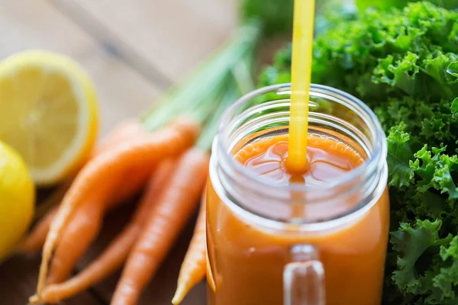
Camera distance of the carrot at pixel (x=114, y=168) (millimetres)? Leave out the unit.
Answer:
501
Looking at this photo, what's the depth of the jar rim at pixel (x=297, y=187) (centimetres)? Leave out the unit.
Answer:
34.7
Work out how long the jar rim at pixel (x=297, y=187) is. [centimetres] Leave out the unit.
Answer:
6.6
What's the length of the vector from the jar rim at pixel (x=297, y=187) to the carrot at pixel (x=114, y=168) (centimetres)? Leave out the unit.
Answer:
17.8
